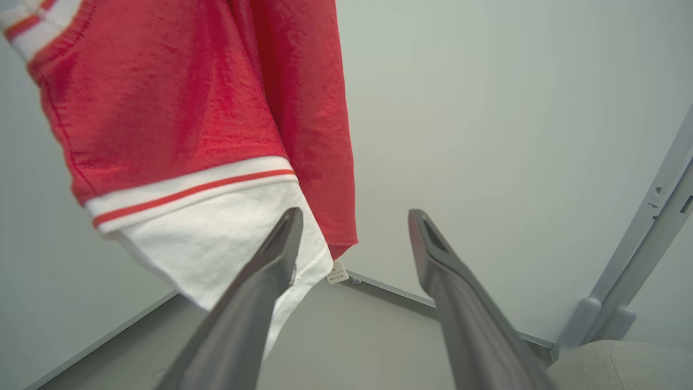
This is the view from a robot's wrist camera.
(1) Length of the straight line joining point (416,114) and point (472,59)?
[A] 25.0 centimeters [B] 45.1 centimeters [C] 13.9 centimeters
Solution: [C]
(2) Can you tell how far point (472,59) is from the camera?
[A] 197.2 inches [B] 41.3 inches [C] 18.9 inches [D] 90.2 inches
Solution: [C]
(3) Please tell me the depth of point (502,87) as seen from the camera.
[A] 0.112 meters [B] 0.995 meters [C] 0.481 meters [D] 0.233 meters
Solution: [C]
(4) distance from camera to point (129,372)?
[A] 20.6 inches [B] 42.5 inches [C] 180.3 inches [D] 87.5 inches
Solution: [A]
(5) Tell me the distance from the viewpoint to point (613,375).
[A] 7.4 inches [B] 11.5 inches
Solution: [B]
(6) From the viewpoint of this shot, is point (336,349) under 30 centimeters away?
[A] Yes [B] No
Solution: [B]
